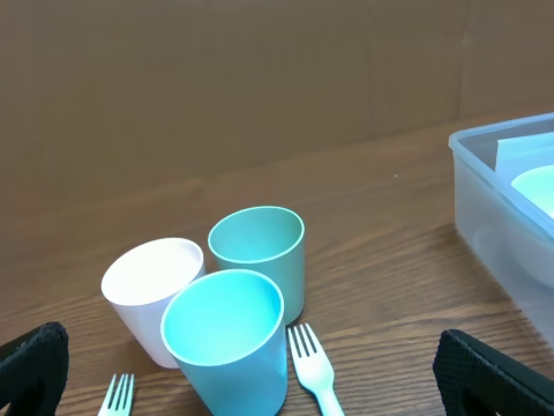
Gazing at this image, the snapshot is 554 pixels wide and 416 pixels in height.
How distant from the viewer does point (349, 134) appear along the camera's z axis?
2.020ft

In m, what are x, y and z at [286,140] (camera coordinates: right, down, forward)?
(0.015, -0.108, 0.603)

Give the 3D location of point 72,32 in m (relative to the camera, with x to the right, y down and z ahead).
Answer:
(-0.272, -0.232, 0.479)

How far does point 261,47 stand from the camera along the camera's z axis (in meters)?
0.53

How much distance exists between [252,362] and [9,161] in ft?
1.80

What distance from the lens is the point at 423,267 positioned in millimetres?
351

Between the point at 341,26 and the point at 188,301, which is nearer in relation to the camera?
the point at 188,301

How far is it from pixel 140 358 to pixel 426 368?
223 millimetres

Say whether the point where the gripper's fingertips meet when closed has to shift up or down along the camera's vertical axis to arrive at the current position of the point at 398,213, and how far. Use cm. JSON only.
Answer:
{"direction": "up", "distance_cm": 2.8}

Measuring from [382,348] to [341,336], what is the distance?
3.2 centimetres

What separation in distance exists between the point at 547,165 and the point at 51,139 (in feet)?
2.03

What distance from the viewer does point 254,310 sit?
0.853 ft

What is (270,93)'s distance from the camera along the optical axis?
56.2 cm

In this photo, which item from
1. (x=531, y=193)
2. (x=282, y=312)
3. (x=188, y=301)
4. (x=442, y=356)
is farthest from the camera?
(x=531, y=193)

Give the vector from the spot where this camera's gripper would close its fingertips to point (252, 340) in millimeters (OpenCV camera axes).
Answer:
(-12, 62, 176)

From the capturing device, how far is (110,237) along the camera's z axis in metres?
0.49

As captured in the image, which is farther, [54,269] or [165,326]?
[54,269]

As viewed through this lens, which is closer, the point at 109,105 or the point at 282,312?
the point at 282,312

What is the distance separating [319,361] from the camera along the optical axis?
0.27m

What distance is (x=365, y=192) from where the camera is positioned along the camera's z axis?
48.2 centimetres

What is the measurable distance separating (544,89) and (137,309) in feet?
2.31

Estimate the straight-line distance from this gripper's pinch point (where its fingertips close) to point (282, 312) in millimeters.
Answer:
125

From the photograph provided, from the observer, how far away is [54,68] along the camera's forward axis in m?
0.50

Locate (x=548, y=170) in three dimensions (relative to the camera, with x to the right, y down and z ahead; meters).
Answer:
(0.243, -0.034, 0.348)

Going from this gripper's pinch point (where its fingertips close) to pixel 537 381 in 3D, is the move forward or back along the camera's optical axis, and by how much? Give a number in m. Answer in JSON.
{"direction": "back", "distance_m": 0.025}

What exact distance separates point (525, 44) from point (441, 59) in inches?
5.22

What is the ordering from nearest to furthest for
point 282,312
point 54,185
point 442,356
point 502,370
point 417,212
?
1. point 502,370
2. point 442,356
3. point 282,312
4. point 417,212
5. point 54,185
